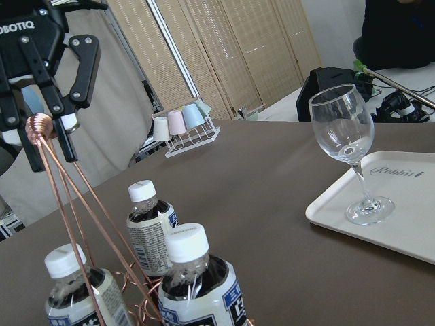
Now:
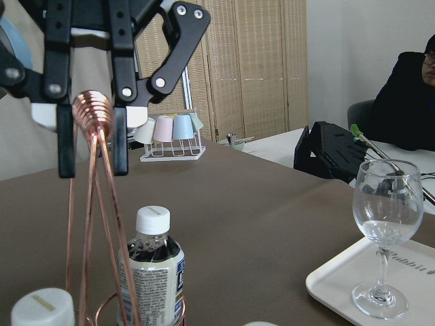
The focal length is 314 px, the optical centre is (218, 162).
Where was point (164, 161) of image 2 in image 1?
[185, 151]
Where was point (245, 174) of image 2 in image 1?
[255, 140]
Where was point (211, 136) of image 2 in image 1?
[229, 116]
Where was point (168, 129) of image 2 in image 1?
[180, 121]
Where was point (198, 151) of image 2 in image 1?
[213, 133]
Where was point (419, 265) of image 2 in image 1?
[408, 172]
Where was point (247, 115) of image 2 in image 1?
[259, 85]
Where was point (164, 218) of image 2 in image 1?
[147, 187]
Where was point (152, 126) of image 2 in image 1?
[166, 123]
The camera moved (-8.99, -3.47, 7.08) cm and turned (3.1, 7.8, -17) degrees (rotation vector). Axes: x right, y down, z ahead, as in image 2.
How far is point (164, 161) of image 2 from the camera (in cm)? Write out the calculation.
Match in image 1: (185, 151)
Lens distortion: small
Corrected for the turn = (185, 151) rotated by (-3.1, -7.8, 17) degrees = (144, 152)
Parallax in x = 144 - 164 = -20 px
Pixels from centre = 144 - 218 = -74 px
Depth = (focal length * move right - pixels from centre * move ahead) / parallax = (314 * (-8.99) - (-74) * 7.08) / (-20) = (-2822.86 - (-523.92)) / (-20) = -2298.94 / (-20) = 114.9 cm
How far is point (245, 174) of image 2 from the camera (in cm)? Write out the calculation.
Match in image 1: (255, 140)
Lens distortion: small
Corrected for the turn = (255, 140) rotated by (-3.1, -7.8, 17) degrees = (215, 162)
Parallax in x = 215 - 245 = -30 px
Pixels from centre = 215 - 218 = -3 px
Depth = (focal length * move right - pixels from centre * move ahead) / parallax = (314 * (-8.99) - (-3) * 7.08) / (-30) = (-2822.86 - (-21.24)) / (-30) = -2801.62 / (-30) = 93.4 cm
